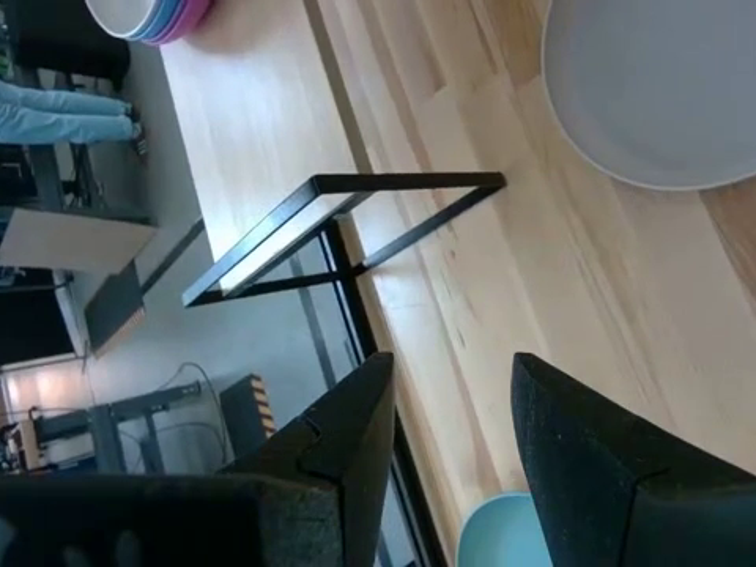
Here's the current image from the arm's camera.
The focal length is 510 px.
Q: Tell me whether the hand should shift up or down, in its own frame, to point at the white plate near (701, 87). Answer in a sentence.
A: Shift up.
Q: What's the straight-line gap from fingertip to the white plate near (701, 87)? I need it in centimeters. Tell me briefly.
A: About 27.7cm from the white plate near (701, 87).
